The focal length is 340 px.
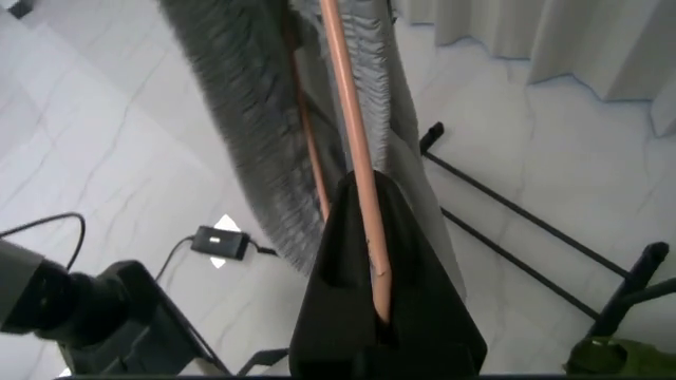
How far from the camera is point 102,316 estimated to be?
44.7cm

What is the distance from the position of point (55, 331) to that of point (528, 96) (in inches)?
55.81

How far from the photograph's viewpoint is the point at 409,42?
4.905 ft

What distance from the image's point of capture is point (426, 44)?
146.1cm

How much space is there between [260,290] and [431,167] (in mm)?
732

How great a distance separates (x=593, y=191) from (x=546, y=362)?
526 millimetres

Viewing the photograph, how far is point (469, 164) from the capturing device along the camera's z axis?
117.2cm

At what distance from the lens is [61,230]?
4.937 ft

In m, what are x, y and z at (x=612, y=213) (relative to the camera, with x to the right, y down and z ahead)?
(0.811, 0.071, 0.984)

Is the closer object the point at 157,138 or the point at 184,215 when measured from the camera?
the point at 184,215

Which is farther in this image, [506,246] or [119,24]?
[119,24]

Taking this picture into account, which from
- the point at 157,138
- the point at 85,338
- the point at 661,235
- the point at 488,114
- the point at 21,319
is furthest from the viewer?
the point at 157,138

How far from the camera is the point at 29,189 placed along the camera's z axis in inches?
66.71

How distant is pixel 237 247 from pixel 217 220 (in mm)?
188

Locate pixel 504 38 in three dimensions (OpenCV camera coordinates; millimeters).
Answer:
(619, -556, 1238)

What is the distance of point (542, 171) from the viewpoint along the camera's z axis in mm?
1092

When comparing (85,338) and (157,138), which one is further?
(157,138)

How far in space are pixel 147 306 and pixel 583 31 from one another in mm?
1351

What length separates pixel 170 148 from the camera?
159.0cm

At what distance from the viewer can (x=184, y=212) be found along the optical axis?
1.394 m

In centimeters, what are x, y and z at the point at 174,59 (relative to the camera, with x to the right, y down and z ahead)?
(-90.9, -73.6, 190.6)

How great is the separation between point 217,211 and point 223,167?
0.210m

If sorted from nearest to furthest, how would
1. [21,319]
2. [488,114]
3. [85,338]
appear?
[21,319] → [85,338] → [488,114]
